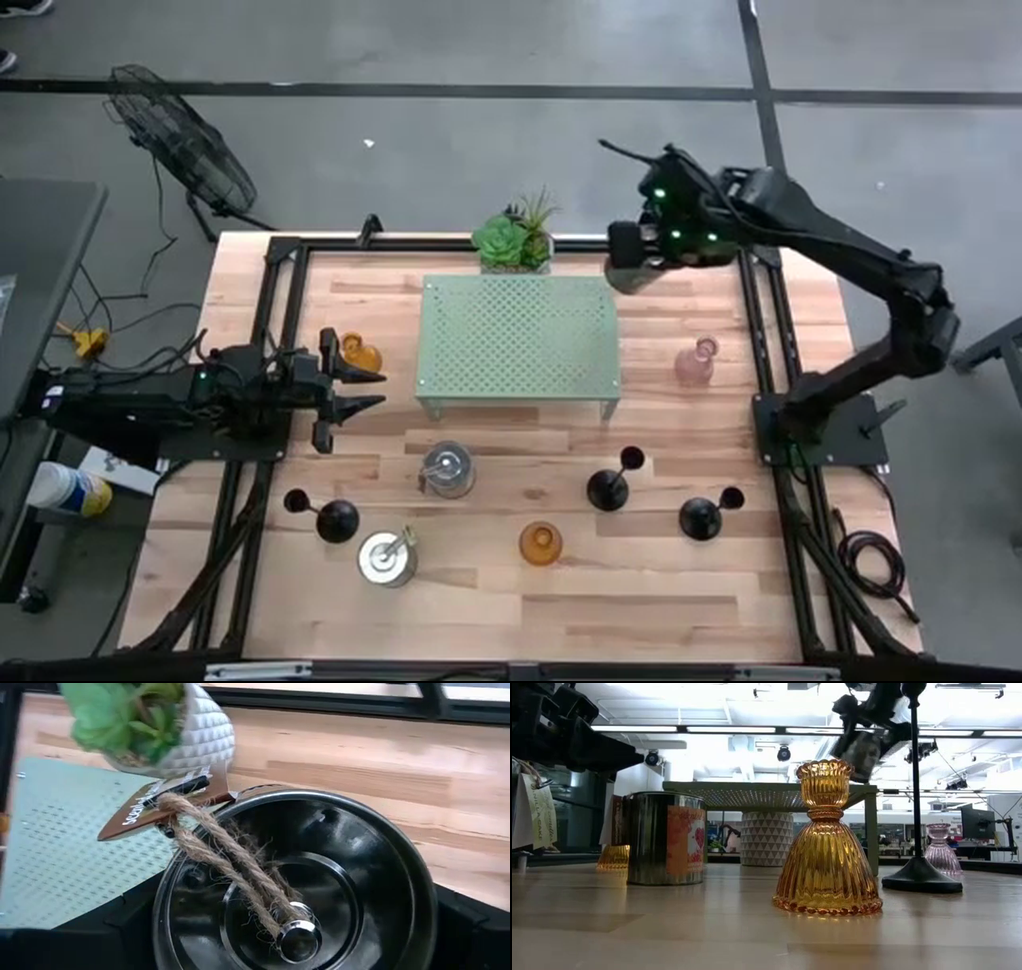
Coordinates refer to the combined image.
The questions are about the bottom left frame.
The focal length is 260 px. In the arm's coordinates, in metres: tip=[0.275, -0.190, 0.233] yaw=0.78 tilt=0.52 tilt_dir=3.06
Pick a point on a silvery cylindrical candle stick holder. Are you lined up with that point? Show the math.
Silvery cylindrical candle stick holder: at (320, 875)
Spot straight below the gripper: (284, 872)
Offset right in the picture ≈ 0.017 m
Offset up in the picture ≈ 0.003 m
Picture right, in the arm's axes = (cos(yaw), sin(yaw)) = (cos(0.78), sin(0.78)) = (0.711, 0.703)
Picture up, in the arm's axes = (-sin(yaw), cos(yaw)) = (-0.703, 0.711)
Move = offset right × picture right + offset up × picture up = 0.017 × (0.711, 0.703) + 0.003 × (-0.703, 0.711) = (0.010, 0.014) m
Target = tip + move = (0.275, -0.190) + (0.010, 0.014) = (0.285, -0.176) m
Distance to move = √(0.010² + 0.014²) = 0.017 m
Lined up (within 0.02 m)? 0.017 < 0.02, so yes
